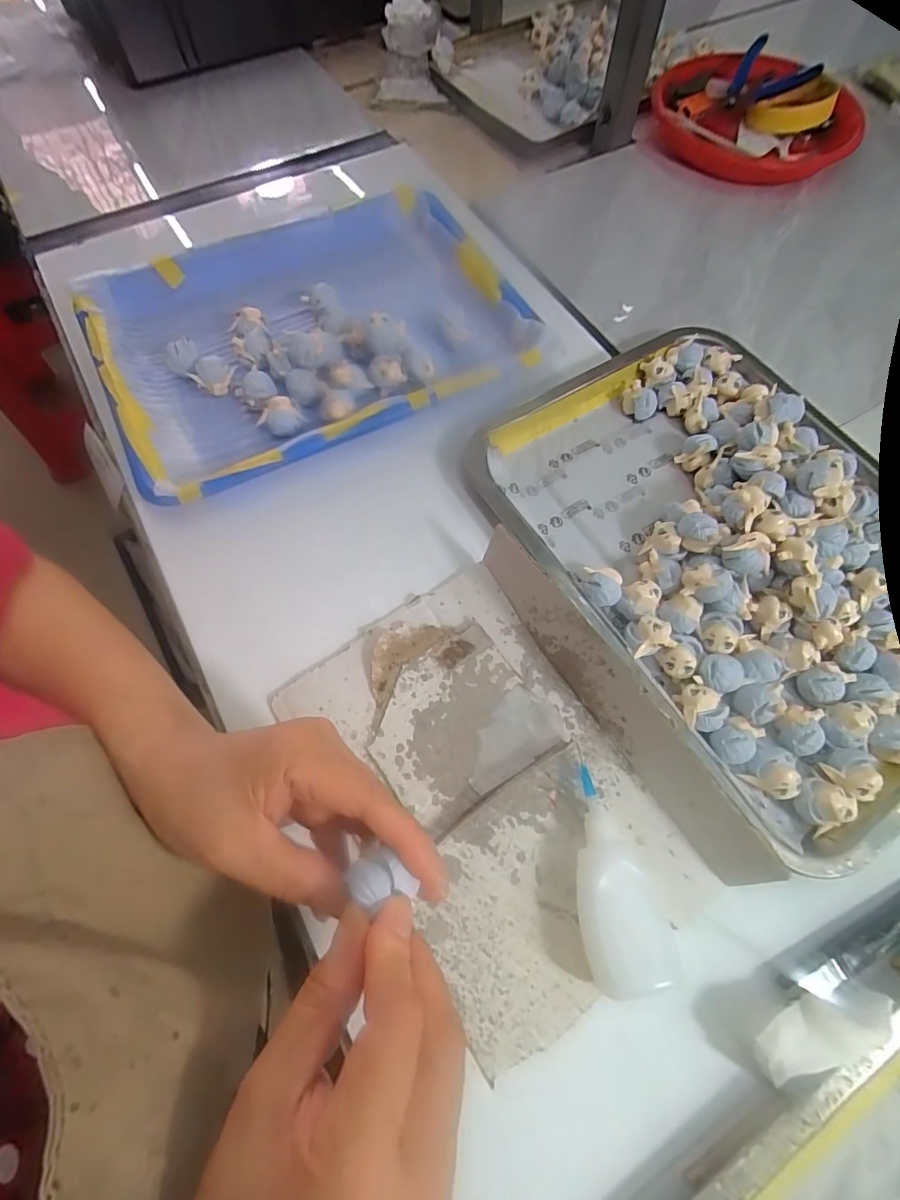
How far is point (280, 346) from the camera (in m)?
0.400
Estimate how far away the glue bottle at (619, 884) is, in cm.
26.5
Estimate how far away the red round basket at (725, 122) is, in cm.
57.1
